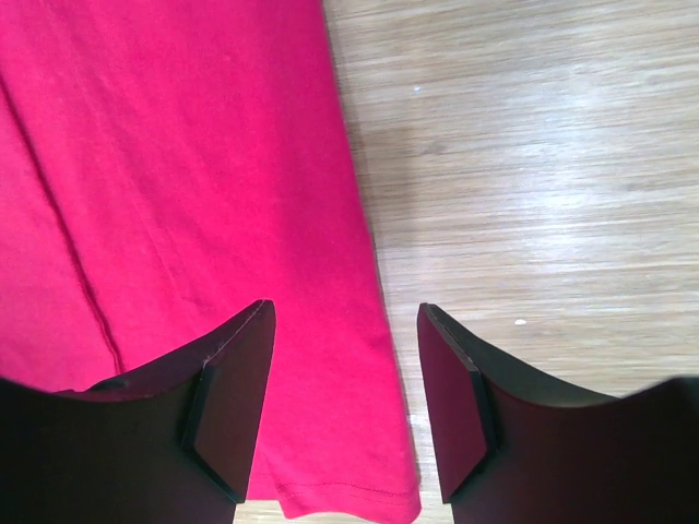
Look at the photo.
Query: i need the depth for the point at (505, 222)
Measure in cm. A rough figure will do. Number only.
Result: 18
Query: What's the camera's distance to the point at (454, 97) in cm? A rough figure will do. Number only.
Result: 17
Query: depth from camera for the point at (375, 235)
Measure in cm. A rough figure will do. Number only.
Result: 19
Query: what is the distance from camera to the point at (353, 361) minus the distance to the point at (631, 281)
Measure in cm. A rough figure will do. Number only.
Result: 3
